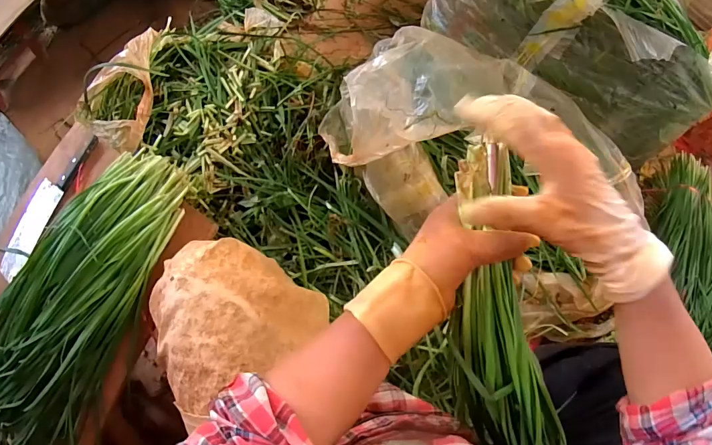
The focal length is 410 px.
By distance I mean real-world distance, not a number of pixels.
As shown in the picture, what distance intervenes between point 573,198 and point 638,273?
6.5 cm

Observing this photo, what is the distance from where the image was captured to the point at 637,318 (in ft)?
0.735

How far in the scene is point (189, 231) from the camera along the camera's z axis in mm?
520

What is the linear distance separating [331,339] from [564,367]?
1.324ft

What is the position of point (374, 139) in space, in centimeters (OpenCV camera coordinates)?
(2.3, -11.4, 55.7)

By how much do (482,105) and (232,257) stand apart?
286mm

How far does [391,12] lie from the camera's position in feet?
3.330

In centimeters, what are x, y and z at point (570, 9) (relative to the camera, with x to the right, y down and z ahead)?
(31.7, -35.5, 52.7)

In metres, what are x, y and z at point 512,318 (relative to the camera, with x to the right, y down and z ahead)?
(0.123, 0.075, 0.301)

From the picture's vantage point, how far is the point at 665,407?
20.0 centimetres

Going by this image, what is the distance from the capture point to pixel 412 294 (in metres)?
0.280

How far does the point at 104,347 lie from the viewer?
17.46 inches

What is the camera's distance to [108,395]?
0.442 metres

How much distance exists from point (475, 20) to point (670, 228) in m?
0.609

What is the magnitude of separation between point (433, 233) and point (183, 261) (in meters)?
0.253

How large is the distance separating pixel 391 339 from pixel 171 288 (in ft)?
0.769

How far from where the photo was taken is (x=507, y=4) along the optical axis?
0.590 metres

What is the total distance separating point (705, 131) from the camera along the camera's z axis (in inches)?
35.77
